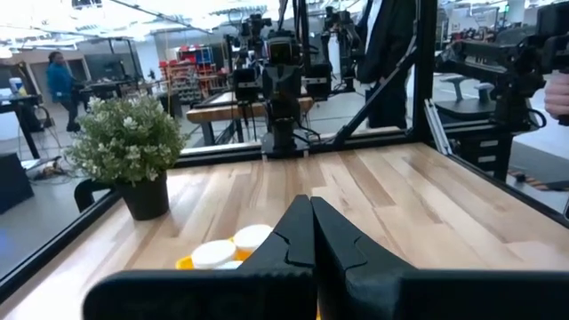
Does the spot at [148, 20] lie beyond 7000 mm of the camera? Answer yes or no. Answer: No.
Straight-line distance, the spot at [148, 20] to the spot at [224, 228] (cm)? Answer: 441.7 cm.
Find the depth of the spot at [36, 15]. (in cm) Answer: 371.5 cm.
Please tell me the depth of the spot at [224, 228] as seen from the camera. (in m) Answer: 0.453 m.
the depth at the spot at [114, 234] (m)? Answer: 0.468 m.
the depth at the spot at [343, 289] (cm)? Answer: 6.4 cm.
